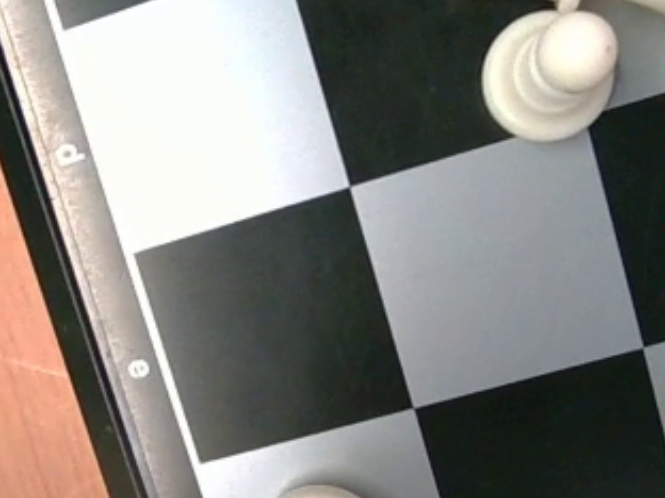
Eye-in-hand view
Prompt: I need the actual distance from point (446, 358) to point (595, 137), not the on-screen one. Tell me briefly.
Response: The distance of point (446, 358) from point (595, 137) is about 35mm.

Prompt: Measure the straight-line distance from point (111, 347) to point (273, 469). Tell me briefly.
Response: Taking depth into account, point (111, 347) and point (273, 469) are 29mm apart.

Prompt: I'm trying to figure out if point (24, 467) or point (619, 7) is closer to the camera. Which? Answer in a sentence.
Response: Of point (24, 467) and point (619, 7), the shallower in depth is point (619, 7).

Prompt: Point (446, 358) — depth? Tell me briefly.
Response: The photo places point (446, 358) at a depth of 114mm.

